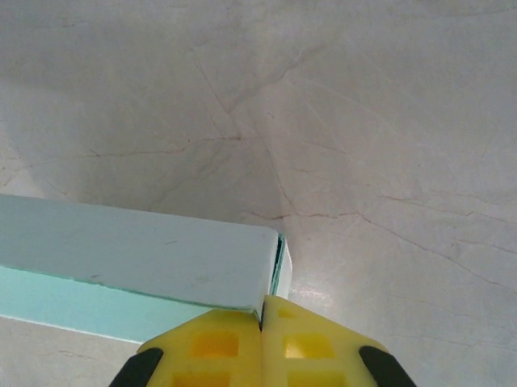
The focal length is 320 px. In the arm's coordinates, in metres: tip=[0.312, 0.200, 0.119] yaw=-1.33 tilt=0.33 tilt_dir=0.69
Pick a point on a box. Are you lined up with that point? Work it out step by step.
Box: at (138, 254)
Going straight down, the gripper lands at: (284, 223)
Offset right in the image ≈ -0.035 m
Offset up in the image ≈ 0.018 m (as if seen from straight overhead; perspective puts the point's pixel below the landing spot)
Image right, in the arm's axes = (cos(yaw), sin(yaw)) = (cos(-1.33), sin(-1.33)) = (0.238, -0.971)
Image up, in the arm's axes = (-sin(yaw), cos(yaw)) = (0.971, 0.238)
Move = offset right × image right + offset up × image up = -0.035 × (0.238, -0.971) + 0.018 × (0.971, 0.238) = (0.009, 0.038) m
New position = tip + move = (0.312, 0.200) + (0.009, 0.038) = (0.321, 0.238) m
Length of the move = √(0.009² + 0.038²) = 0.039 m
Lined up (within 0.02 m)? 0.039 ≥ 0.02, so no
